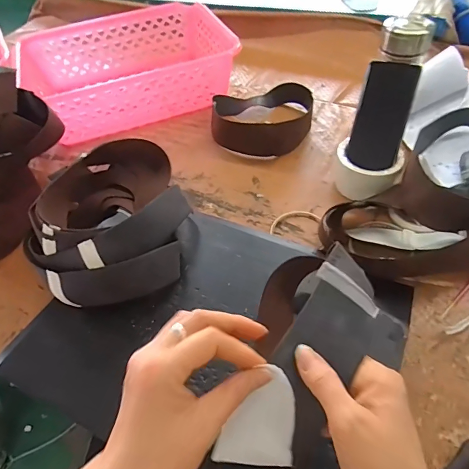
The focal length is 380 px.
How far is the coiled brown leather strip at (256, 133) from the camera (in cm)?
71.2
